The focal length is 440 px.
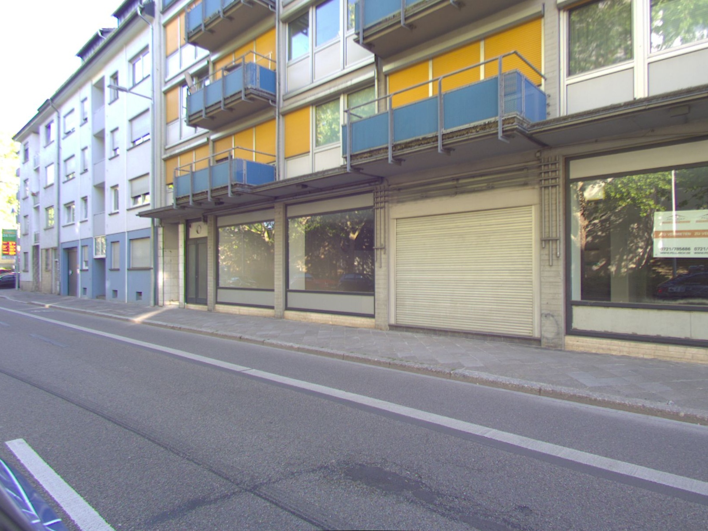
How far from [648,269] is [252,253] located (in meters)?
13.5

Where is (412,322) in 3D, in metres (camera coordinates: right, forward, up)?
(1.34, 10.02, -1.26)

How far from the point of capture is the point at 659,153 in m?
6.79

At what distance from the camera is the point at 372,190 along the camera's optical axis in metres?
10.8

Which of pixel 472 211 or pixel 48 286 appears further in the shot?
pixel 48 286

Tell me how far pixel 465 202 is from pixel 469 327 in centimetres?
253

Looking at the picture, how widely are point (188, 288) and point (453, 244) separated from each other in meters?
11.8

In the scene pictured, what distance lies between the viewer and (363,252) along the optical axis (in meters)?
21.8

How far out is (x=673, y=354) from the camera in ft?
21.7

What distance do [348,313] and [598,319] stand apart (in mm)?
5930

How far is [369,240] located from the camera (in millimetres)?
22104

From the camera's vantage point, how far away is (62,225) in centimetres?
2907

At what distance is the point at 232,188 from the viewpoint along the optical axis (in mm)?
12537

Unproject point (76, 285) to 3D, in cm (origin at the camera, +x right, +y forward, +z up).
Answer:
(-1722, 2800, -121)

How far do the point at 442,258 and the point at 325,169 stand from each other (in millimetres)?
4382

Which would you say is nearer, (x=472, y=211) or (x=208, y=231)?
(x=472, y=211)

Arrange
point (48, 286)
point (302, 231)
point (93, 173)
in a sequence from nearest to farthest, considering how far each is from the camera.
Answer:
1. point (302, 231)
2. point (93, 173)
3. point (48, 286)

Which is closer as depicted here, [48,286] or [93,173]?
[93,173]

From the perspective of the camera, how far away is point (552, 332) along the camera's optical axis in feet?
25.5

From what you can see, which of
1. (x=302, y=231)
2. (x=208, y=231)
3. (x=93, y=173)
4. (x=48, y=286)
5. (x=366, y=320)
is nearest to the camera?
(x=366, y=320)

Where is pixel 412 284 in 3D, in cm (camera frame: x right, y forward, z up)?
(134, 1006, -43)

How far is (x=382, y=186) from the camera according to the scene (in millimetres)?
10454

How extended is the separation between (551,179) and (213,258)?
11.9 meters
